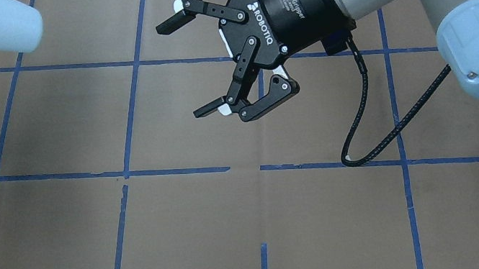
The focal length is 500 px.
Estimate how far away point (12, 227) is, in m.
0.866
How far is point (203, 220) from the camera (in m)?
0.850
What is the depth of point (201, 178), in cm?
88.0
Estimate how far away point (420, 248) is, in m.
0.809
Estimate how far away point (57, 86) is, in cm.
98.5
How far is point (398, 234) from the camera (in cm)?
82.4
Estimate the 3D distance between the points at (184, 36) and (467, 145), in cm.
57.9
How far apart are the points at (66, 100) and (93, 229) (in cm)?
27.4
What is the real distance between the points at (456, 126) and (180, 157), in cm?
49.6
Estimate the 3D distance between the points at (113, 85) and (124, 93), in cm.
3.6
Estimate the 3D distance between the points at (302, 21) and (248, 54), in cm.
6.0
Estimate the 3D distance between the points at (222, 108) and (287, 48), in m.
0.087
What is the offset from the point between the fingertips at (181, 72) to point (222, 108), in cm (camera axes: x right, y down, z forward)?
4.3, 4.0, -1.9
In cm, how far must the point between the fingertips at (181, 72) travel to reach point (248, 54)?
8.5
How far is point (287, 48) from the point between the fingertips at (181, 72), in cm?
12.0
